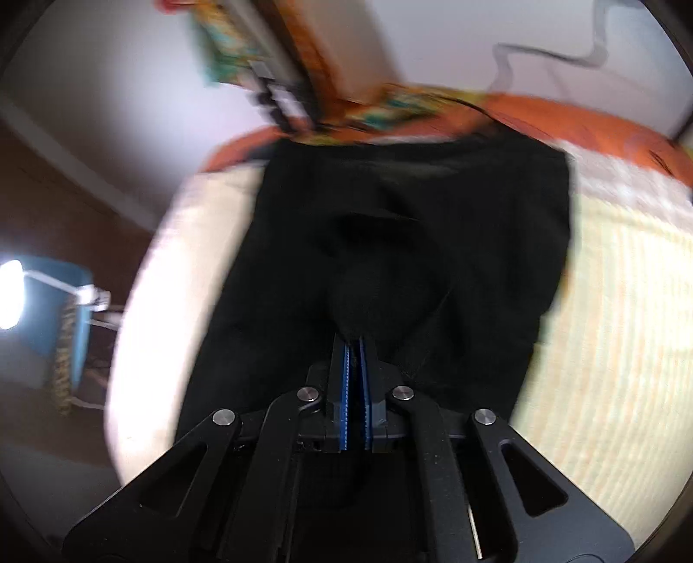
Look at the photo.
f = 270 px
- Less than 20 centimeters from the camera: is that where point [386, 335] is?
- Yes
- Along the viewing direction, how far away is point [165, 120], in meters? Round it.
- Approximately 0.36 meters
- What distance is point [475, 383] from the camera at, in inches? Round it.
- Approximately 4 inches
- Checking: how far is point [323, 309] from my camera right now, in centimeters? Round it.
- Approximately 15 centimeters
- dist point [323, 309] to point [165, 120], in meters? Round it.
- Approximately 0.51 meters
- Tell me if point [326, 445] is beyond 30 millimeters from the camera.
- Yes
